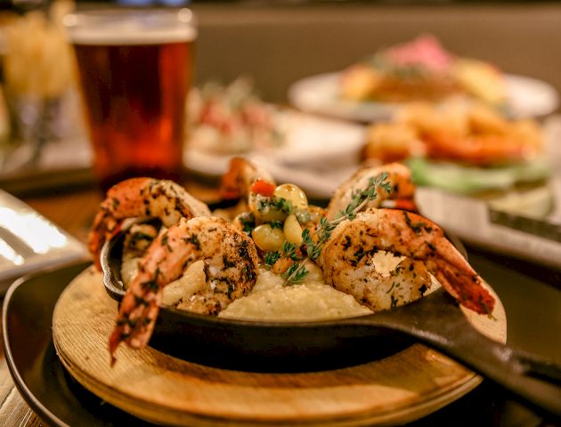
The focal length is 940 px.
the shrimp with herb crust at 406,244 size along longest axis: 8.5 cm
estimated width of the glass of beer at 134,88: 7.4 cm
the shrimp with herb crust at 406,244 grip opening: 4.7 cm
estimated depth of the glass of beer at 134,88: 63.7 cm
the shrimp with herb crust at 406,244 z-depth: 45.2 cm
